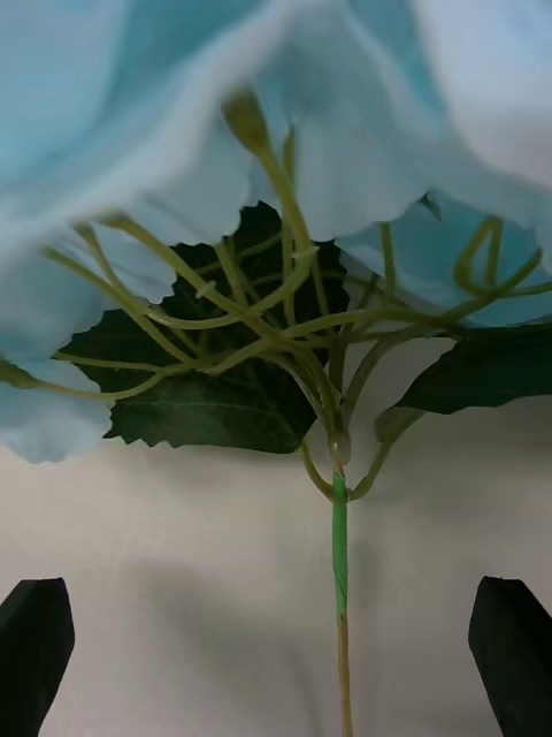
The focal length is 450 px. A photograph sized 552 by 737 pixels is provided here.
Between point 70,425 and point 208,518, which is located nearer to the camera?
point 70,425

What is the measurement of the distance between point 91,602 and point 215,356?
0.347 feet

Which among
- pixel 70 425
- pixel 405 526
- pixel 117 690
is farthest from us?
pixel 117 690

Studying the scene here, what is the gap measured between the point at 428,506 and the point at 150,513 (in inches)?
3.32

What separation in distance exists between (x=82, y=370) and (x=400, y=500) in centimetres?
9.3

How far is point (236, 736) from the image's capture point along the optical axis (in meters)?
0.149

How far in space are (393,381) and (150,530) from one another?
0.088m

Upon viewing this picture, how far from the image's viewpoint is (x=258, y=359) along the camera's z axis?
10.5 cm

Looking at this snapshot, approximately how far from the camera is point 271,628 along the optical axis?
141 millimetres

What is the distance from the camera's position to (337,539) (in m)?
0.123

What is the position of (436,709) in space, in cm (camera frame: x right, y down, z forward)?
(5.1, 10.6, 13.9)

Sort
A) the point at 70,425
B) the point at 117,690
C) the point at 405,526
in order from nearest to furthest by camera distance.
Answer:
the point at 70,425 → the point at 405,526 → the point at 117,690

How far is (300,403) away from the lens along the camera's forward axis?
10.9 cm

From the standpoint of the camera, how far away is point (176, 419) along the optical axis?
100 millimetres

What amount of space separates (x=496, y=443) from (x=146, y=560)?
0.112 meters

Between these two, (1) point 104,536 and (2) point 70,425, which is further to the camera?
(1) point 104,536

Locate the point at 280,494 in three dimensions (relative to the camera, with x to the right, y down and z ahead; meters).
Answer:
(0.002, 0.038, 0.135)

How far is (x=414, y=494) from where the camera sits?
130mm

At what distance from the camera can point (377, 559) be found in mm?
134

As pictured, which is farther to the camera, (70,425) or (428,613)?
(428,613)

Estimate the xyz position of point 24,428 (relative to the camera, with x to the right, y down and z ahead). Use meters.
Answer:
(-0.051, 0.012, 0.092)

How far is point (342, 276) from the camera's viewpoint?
0.387 ft
